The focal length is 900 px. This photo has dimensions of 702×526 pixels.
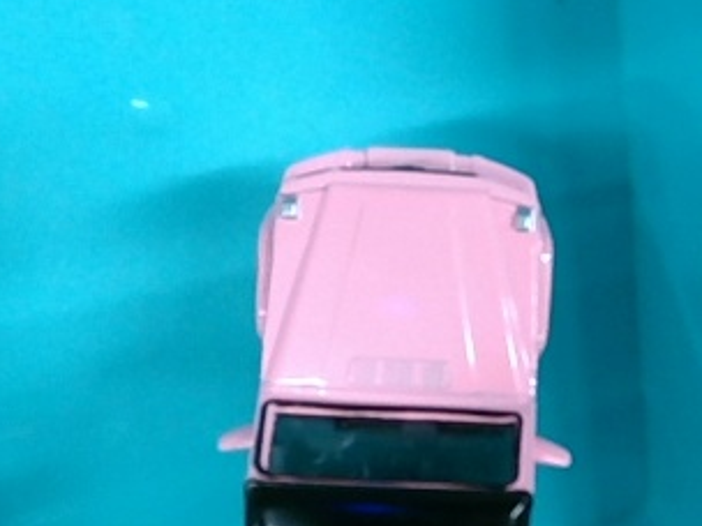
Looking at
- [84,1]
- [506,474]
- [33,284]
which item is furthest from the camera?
[33,284]

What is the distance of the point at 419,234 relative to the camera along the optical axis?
0.496ft

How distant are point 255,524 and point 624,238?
127 millimetres

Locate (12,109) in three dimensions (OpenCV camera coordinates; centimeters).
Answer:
(-6.8, -3.1, 19.2)

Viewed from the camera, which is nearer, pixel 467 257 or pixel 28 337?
pixel 467 257

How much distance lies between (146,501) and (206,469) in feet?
0.057

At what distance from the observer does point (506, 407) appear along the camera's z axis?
143 mm

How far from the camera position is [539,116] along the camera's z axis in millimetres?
208

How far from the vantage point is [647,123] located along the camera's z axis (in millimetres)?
204

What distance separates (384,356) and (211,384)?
3.44 inches

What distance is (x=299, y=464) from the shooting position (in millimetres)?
140

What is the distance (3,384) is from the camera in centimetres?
21.5

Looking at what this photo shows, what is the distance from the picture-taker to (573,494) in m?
0.248

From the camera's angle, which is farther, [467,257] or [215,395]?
[215,395]

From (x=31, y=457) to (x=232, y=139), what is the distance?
93 mm

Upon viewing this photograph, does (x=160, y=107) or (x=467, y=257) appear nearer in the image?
(x=467, y=257)

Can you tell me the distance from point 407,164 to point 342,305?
2.9 cm

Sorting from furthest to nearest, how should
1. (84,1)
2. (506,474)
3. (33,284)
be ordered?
(33,284) > (84,1) > (506,474)

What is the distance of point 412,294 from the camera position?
0.488ft

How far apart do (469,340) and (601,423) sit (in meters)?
0.110

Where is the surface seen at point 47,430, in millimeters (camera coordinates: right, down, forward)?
(-72, 40, 222)

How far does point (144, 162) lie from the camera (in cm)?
20.0

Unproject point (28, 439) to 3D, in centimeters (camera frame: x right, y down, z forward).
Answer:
(-7.7, 4.3, 22.2)
